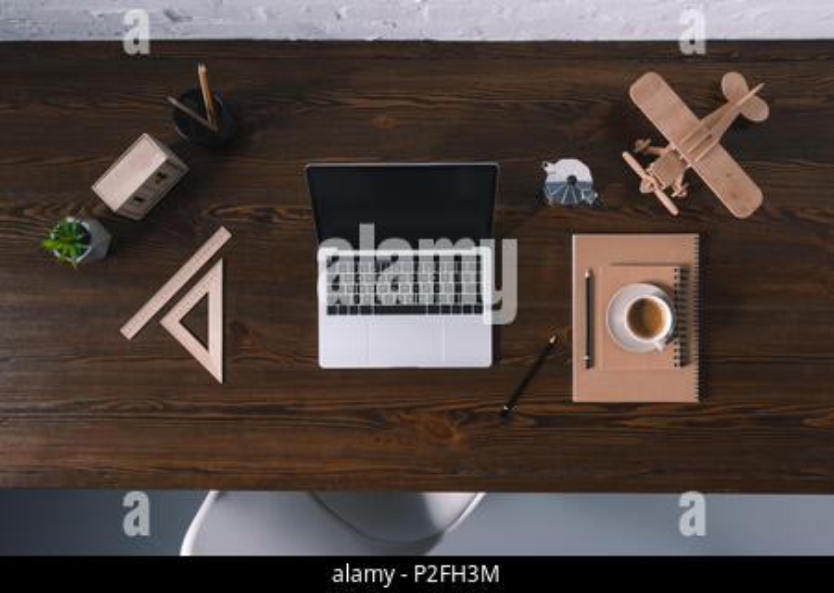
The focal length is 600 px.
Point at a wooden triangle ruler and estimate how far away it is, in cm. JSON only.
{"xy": [214, 321], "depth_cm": 106.9}
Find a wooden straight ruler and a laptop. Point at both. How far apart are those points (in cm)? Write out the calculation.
Wooden straight ruler: pixel (175, 282), depth ~ 107.2 cm
Laptop: pixel (404, 264), depth ~ 103.4 cm
Offset in the image plane ~ 41.4 cm
Depth offset = 107.2 - 103.4 = 3.8 cm
Straight-line distance = sqrt(offset in the image plane**2 + depth offset**2) = sqrt(41.4**2 + 3.8**2) = 41.6 cm
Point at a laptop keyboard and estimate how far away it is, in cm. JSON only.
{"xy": [404, 284], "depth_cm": 104.3}
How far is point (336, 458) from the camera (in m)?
1.06
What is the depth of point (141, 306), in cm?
107.0
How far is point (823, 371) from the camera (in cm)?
105.7
